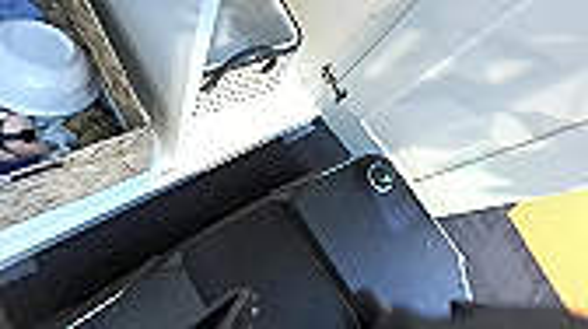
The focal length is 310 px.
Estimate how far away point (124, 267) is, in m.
0.634
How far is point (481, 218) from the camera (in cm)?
113.0
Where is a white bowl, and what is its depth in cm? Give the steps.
Pixel: (43, 64)
Opposite edges: (49, 26), (49, 117)
Apparent span = 117 - 26 = 91 px
Physical span ~ 15.3 cm
Distance from the camera = focal length * physical span / apparent span = 310 * 15.3 / 91 = 52.1 cm
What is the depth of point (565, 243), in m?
1.150
